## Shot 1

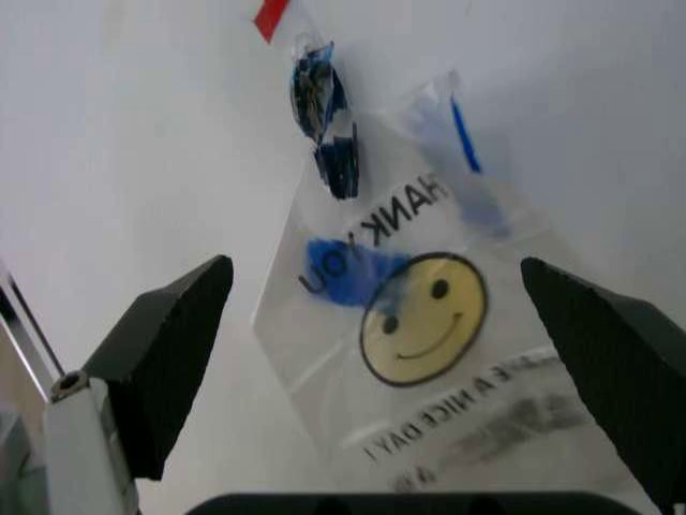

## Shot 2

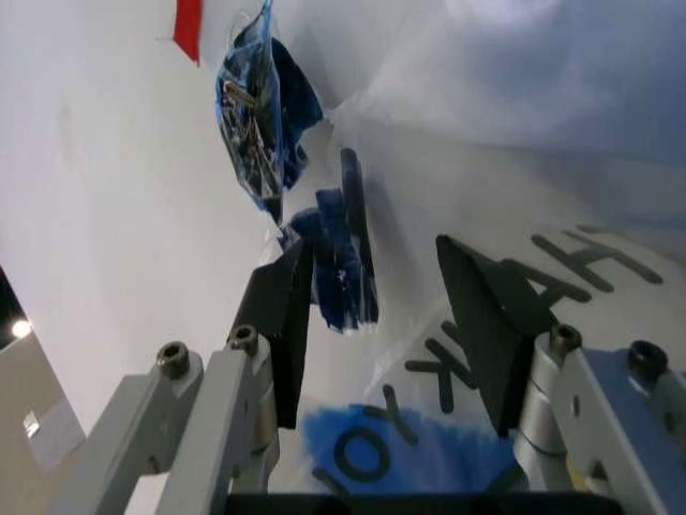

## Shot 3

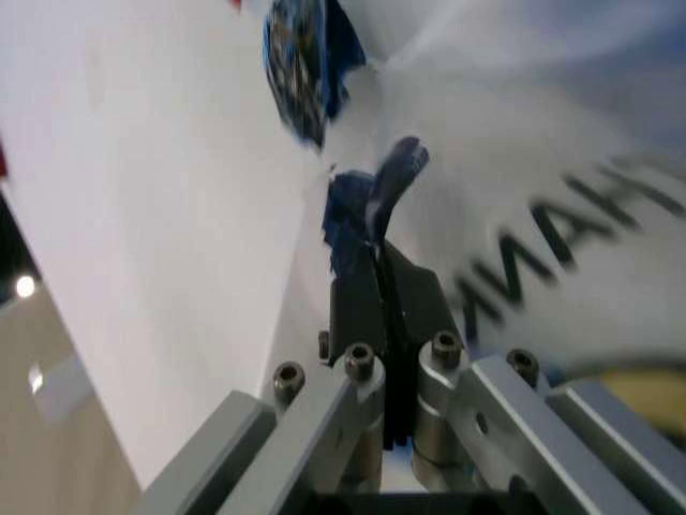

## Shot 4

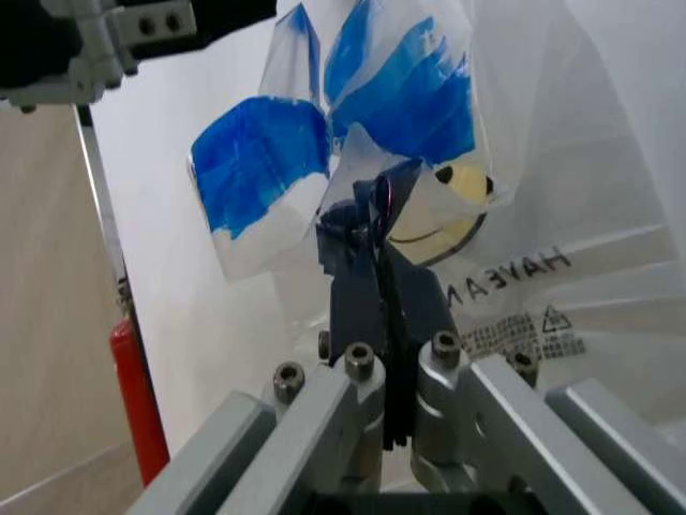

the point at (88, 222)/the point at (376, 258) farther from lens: the point at (88, 222)
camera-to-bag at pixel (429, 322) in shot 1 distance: 0.355 m
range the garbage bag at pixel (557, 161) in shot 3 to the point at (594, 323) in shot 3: 0.051 m
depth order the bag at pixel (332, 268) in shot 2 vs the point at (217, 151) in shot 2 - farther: the point at (217, 151) in shot 2
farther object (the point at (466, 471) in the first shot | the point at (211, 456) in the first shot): the point at (211, 456) in the first shot
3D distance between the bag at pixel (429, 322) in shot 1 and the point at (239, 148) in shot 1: 0.261 m
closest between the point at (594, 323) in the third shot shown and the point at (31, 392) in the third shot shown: the point at (594, 323) in the third shot shown
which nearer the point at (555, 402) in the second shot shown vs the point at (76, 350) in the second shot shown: the point at (555, 402) in the second shot shown
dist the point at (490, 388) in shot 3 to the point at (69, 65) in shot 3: 0.514 m
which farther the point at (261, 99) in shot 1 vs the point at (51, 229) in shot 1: the point at (51, 229) in shot 1
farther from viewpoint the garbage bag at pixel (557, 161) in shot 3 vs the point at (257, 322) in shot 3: the point at (257, 322) in shot 3
